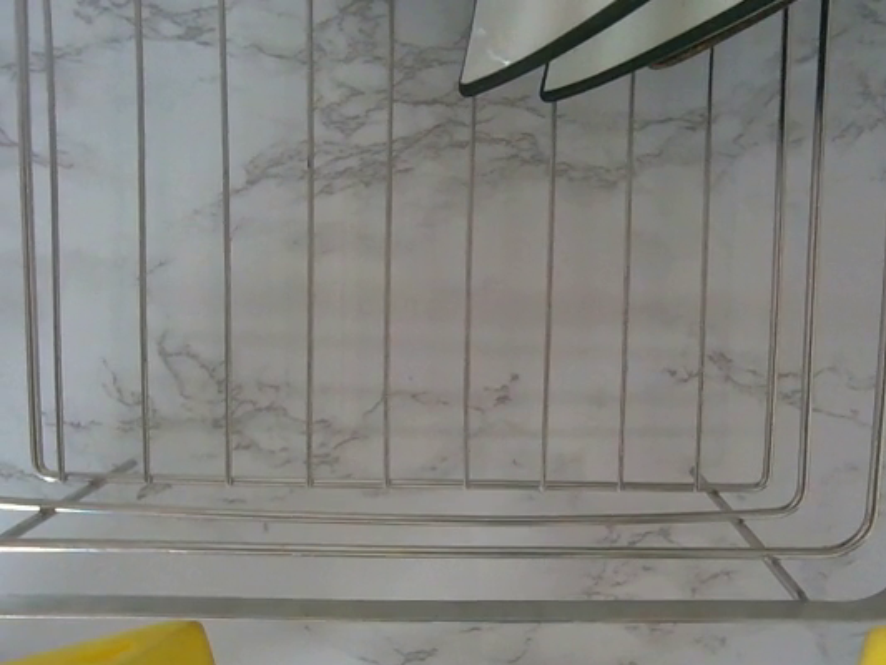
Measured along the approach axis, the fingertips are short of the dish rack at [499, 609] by 2.5 inches.
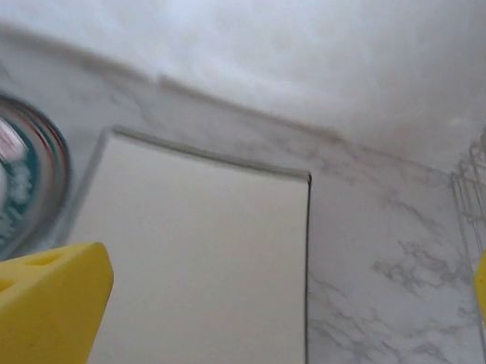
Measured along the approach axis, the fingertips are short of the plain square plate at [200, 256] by 7.2 inches.
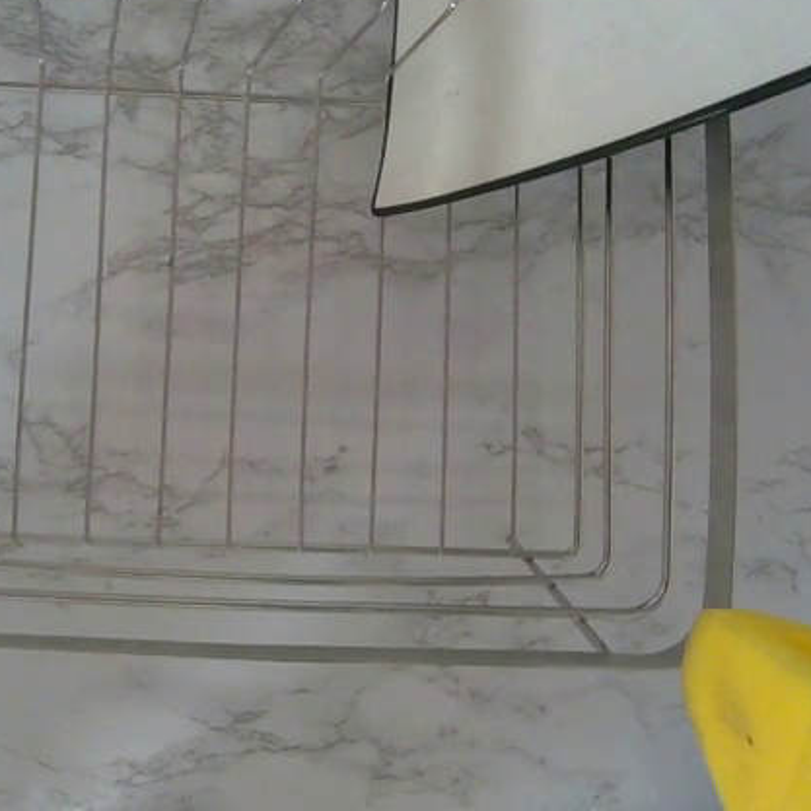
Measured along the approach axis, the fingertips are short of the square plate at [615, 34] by 7.2 inches.
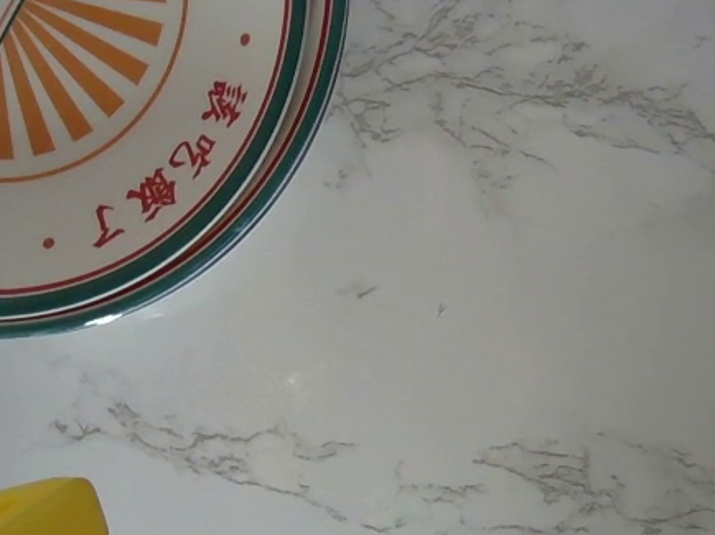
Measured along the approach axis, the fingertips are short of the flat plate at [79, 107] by 4.8 inches.
